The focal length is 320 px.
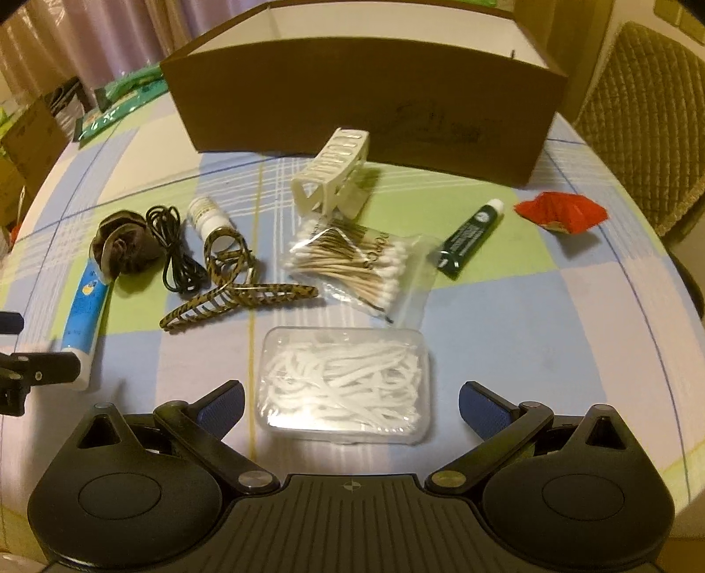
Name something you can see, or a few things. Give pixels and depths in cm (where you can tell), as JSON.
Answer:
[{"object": "red packet", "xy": [562, 212], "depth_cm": 19.9}, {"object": "swab bag", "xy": [357, 269], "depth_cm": 19.6}, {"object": "small white bottle", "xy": [207, 218], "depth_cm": 21.9}, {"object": "clear floss box", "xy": [346, 386]}, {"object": "green tube", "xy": [469, 238], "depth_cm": 21.2}, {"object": "black cable", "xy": [176, 256]}]

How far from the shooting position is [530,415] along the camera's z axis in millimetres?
80

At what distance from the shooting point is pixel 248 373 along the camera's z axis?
0.610ft

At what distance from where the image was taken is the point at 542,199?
219mm

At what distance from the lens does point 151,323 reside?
0.675ft

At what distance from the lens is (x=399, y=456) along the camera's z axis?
0.520 ft

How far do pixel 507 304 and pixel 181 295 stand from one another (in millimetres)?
225

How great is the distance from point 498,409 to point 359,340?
0.265ft

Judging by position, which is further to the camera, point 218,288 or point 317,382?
point 218,288

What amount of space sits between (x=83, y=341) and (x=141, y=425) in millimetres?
171

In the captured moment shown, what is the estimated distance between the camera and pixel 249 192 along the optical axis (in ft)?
0.871

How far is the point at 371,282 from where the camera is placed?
7.65 inches

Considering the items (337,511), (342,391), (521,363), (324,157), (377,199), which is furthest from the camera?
(377,199)

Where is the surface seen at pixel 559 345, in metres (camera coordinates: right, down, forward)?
(0.133, 0.027, 0.181)

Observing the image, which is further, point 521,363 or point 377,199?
point 377,199

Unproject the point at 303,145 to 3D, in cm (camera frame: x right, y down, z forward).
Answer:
(-4.4, -14.3, 27.1)

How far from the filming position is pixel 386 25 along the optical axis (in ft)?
1.038

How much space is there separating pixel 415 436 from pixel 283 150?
0.263 meters
